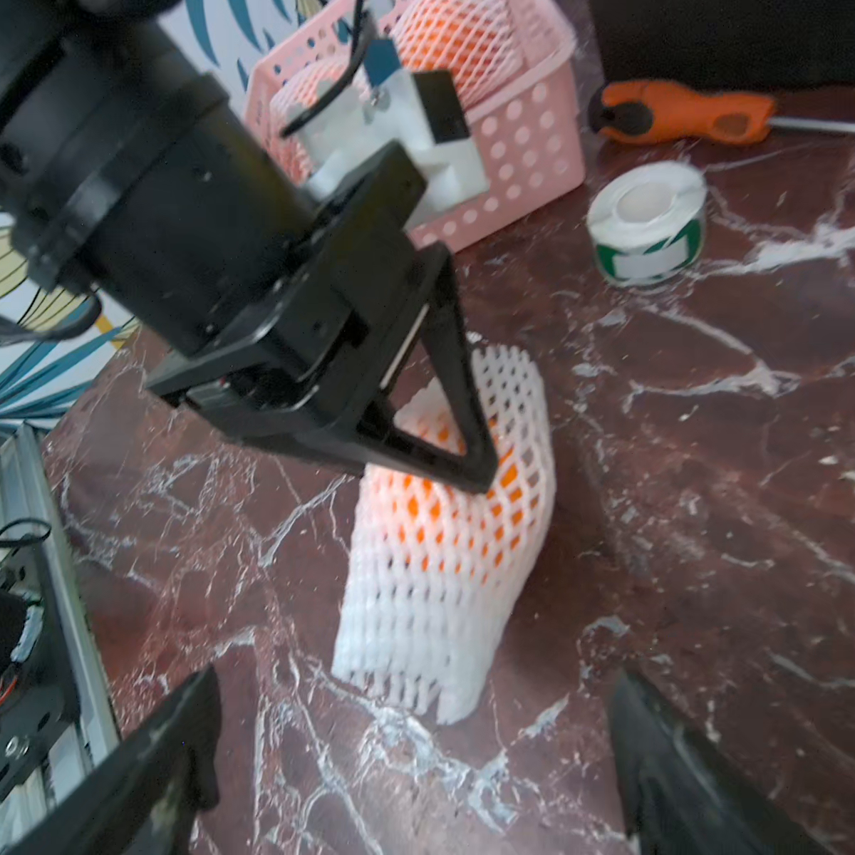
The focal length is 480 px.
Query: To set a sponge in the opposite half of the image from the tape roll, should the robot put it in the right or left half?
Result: Left.
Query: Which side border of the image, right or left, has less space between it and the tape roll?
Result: Right.
